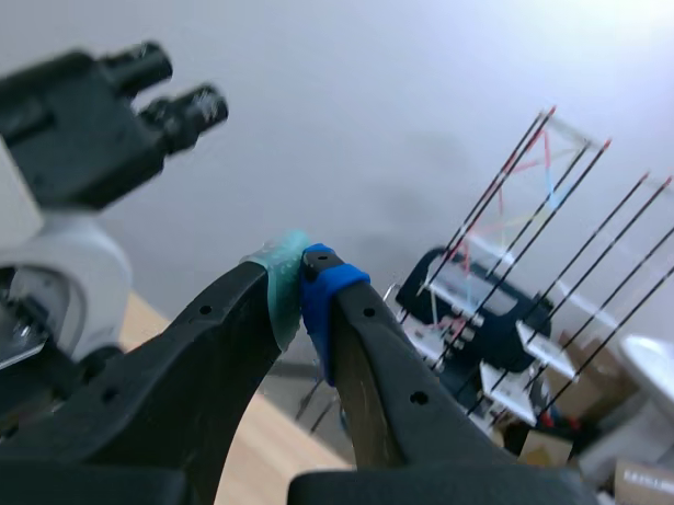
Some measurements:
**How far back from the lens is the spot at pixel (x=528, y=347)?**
Looks like 1011 millimeters.

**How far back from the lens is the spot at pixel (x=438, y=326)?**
Looks like 1205 millimeters.

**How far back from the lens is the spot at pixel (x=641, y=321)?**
Looks like 1372 millimeters.

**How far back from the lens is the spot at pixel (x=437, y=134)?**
Looks like 1206 millimeters.

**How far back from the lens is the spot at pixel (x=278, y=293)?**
Looks like 112 millimeters.

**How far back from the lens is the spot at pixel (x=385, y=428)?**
Looks like 62 millimeters.

